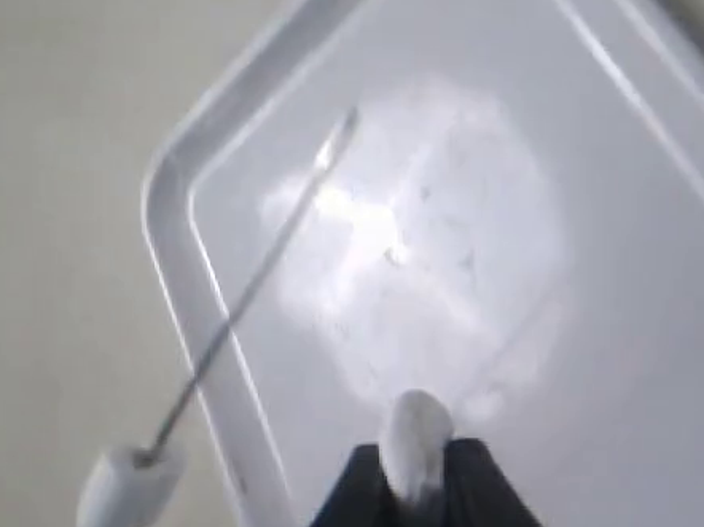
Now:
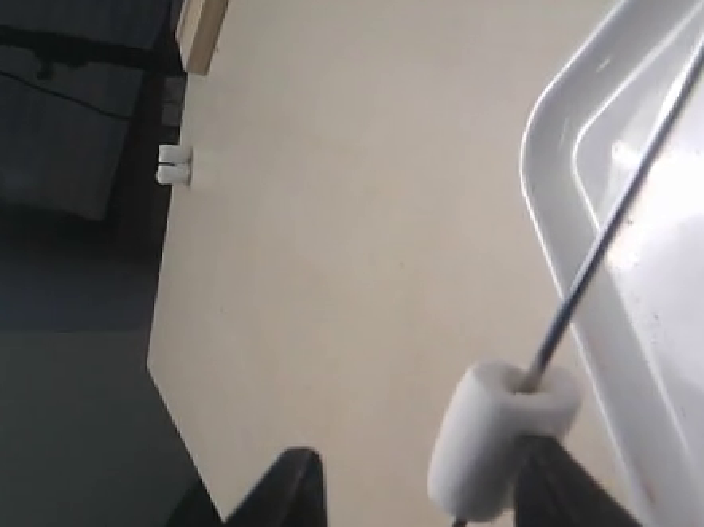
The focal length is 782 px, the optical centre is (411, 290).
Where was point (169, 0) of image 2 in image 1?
out of view
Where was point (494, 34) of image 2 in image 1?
[123, 92]
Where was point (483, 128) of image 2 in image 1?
[113, 177]
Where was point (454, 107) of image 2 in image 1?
[87, 155]
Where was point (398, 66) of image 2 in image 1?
[31, 109]
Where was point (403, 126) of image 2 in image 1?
[36, 169]
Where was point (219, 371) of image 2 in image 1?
out of view
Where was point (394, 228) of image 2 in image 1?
[26, 269]
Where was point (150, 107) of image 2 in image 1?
out of view
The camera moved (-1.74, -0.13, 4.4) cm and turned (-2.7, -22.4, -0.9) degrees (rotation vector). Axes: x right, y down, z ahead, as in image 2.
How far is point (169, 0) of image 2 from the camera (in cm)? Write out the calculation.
Match in image 1: out of view, so can't triangulate
Depth by eye ≈ 173.6 cm
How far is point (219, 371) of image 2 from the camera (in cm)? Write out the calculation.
Match in image 1: out of view, so can't triangulate
Depth by eye ≈ 60.3 cm
